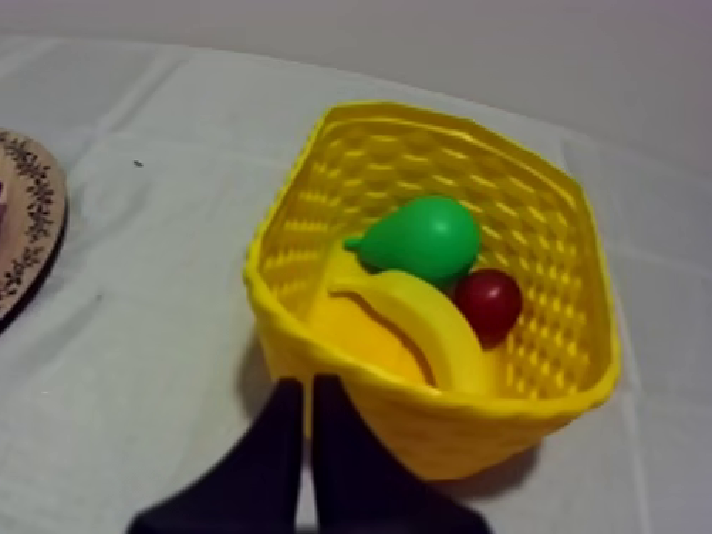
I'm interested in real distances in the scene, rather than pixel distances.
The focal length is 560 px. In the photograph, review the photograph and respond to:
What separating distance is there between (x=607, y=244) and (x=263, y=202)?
1.033ft

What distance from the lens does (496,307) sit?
0.343 meters

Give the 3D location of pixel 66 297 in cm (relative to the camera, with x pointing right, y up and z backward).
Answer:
(-18.7, -2.0, -32.2)

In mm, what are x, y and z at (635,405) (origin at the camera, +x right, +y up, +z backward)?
(201, -98, -350)

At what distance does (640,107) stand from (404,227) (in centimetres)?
46.8

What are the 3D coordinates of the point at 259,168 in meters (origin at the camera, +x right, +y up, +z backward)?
(-0.081, 0.083, -0.457)

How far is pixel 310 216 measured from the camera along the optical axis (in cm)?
32.3

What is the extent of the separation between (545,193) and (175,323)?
0.254 meters

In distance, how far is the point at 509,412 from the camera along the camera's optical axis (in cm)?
19.8

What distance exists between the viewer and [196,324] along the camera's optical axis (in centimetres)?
33.1

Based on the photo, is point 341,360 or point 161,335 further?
point 161,335

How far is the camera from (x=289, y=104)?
0.546 metres

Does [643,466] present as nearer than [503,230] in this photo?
Yes

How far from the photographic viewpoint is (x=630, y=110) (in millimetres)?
629

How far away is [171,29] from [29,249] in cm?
39.5

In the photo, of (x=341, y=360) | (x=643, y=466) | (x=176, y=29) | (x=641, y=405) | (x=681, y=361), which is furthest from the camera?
(x=176, y=29)

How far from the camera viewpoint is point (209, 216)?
0.403 meters

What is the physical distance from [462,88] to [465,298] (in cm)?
37.4

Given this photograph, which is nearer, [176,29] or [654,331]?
[654,331]

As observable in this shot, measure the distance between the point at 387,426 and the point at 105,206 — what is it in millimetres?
289

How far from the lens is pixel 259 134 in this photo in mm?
494

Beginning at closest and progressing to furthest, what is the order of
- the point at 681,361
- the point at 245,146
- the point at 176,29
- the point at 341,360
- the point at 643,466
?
the point at 341,360, the point at 643,466, the point at 681,361, the point at 245,146, the point at 176,29

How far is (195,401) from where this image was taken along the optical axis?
0.962 feet
